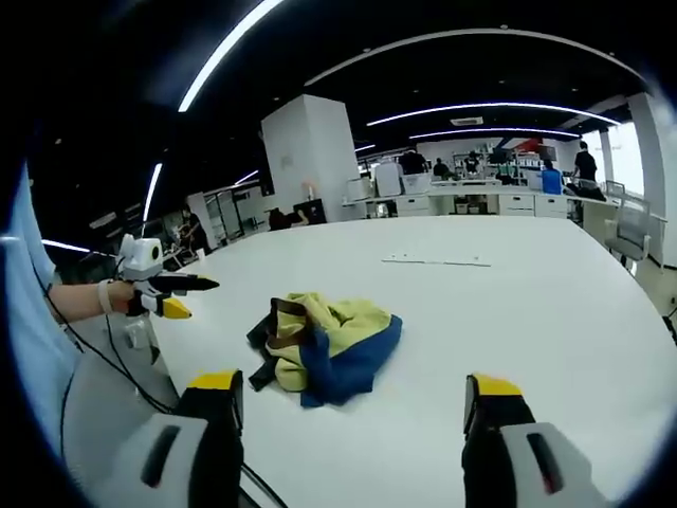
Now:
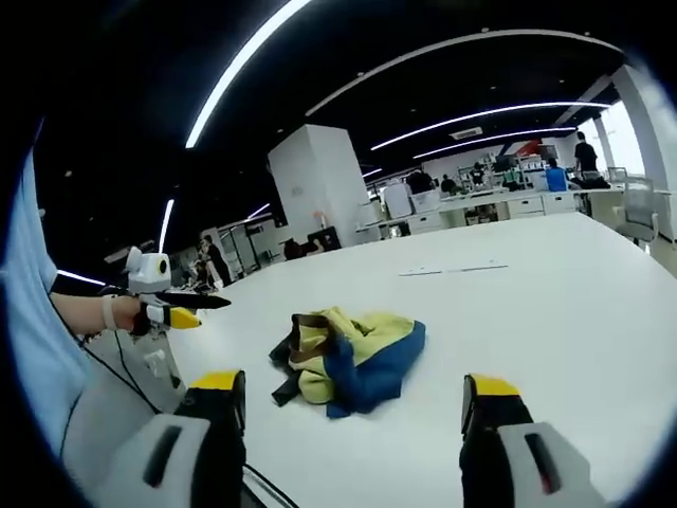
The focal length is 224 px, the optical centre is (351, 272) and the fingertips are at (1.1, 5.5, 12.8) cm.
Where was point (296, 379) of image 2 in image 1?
[273, 365]
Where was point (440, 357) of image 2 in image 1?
[414, 353]
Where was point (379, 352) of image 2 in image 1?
[354, 345]
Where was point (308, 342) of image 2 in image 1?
[285, 329]
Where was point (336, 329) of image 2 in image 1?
[314, 320]
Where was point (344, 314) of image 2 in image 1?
[322, 301]
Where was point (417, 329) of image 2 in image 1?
[393, 324]
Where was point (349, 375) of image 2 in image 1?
[324, 366]
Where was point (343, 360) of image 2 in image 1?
[319, 352]
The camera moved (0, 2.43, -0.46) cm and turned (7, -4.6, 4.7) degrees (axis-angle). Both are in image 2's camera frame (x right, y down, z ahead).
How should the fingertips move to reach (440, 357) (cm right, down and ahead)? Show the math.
Match in image 1: (414, 353)
Lens distortion: too large to triangulate
Estimated depth ≈ 25.5 cm
Right of the camera ≈ 11.4 cm
Down from the camera ≈ 10.8 cm
Offset = (right, down, depth) − fingertips = (11.4, 10.8, 25.5) − (1.1, 5.5, 12.8) = (10.3, 5.3, 12.7) cm
Between the fingers? no
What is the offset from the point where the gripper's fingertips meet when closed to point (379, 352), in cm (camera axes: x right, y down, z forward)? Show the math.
Match in image 1: (354, 345)
Lens distortion: too large to triangulate
Estimated depth ≈ 26.0 cm
Right of the camera ≈ 3.4 cm
Down from the camera ≈ 9.9 cm
Offset = (right, down, depth) − fingertips = (3.4, 9.9, 26.0) − (1.1, 5.5, 12.8) = (2.3, 4.4, 13.2) cm
Between the fingers? no
